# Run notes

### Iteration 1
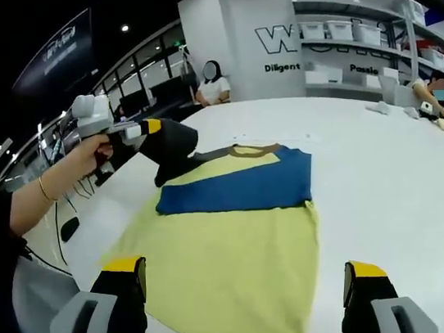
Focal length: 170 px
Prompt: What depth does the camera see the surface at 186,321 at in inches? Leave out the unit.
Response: 5.7

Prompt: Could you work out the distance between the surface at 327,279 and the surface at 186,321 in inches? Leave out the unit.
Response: 7.2

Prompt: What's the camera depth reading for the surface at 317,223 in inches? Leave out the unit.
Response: 8.3

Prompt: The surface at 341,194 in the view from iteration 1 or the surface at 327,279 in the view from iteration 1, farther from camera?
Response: surface at 341,194 in the view from iteration 1

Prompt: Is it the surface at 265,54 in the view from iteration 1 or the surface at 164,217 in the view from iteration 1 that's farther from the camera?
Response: surface at 265,54 in the view from iteration 1


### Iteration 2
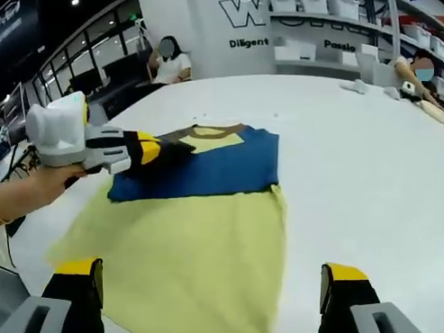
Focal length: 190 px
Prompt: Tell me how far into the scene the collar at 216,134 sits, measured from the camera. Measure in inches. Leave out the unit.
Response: 16.8

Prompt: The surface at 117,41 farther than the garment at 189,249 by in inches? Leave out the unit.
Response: 100.5

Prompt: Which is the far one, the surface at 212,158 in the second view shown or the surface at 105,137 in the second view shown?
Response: surface at 212,158 in the second view shown


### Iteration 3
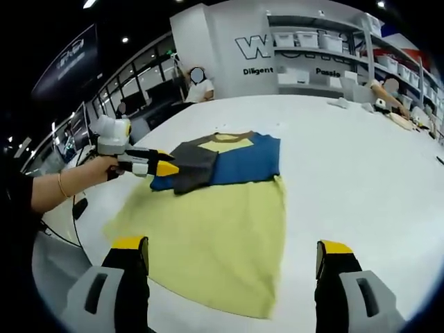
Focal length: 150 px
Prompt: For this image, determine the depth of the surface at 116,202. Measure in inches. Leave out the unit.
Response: 12.6

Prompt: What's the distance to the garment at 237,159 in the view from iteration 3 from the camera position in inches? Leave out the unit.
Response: 13.7

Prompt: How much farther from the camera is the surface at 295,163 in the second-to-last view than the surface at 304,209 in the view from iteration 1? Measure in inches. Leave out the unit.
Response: 2.8

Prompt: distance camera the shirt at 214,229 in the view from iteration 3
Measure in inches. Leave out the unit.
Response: 8.6

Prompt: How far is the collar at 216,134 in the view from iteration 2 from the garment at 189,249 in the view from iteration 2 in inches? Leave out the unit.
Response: 10.8

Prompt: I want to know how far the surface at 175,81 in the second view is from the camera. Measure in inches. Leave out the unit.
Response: 77.2

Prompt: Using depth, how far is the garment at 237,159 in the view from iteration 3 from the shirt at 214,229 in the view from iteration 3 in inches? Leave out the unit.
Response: 7.2

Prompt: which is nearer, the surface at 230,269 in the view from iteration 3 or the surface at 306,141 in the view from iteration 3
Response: surface at 230,269 in the view from iteration 3

